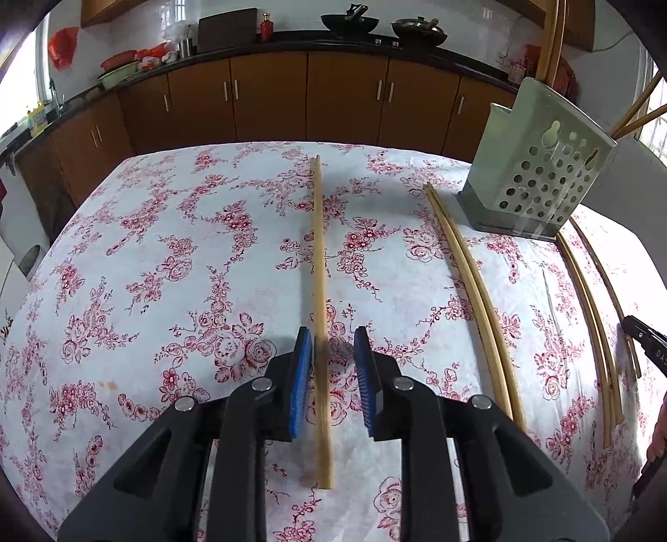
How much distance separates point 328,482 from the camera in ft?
0.272

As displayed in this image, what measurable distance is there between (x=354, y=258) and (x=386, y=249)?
2.4 cm

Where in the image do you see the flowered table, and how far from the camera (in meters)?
(166, 250), 0.160 meters

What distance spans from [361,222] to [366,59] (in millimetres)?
1160

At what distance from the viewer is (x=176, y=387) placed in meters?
0.103

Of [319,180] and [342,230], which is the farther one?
[319,180]

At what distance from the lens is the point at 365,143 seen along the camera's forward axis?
123.0 centimetres

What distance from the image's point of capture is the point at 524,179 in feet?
0.510

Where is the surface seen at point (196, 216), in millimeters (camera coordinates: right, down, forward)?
(-111, -44, 185)

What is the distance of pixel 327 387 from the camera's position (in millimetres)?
113

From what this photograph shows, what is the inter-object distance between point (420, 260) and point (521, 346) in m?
0.094

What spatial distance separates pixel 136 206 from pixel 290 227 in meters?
0.166

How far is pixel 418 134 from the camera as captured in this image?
116.7 centimetres

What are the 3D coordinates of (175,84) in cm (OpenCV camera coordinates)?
(-81.2, -96.7, 87.3)

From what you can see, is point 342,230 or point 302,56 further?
point 302,56

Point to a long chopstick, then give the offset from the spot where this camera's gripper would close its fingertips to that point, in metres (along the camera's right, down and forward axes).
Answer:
(319, 292), offset (-0.008, -0.023, 0.016)

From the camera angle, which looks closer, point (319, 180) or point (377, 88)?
point (319, 180)

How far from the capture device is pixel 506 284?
0.162 metres

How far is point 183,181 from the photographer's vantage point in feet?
0.718
